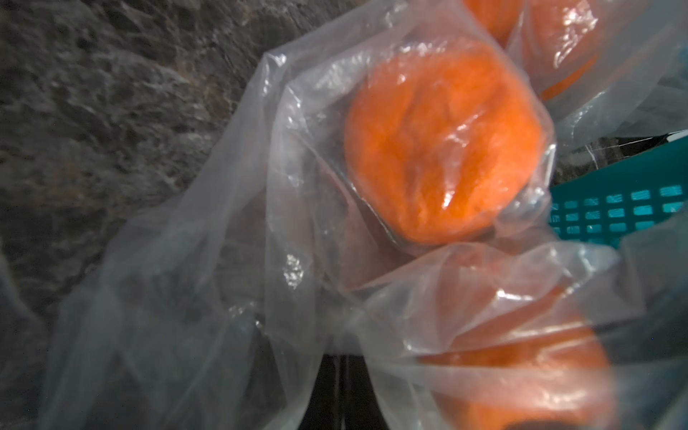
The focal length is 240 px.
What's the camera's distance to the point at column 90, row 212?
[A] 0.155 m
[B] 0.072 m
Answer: B
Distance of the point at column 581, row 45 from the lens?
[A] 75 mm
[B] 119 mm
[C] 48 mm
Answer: B
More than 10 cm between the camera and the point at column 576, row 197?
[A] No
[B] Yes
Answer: B
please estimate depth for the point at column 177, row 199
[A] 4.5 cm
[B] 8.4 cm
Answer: B
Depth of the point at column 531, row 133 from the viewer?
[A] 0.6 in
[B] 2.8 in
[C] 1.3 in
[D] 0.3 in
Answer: B
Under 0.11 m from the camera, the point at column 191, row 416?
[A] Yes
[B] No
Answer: A
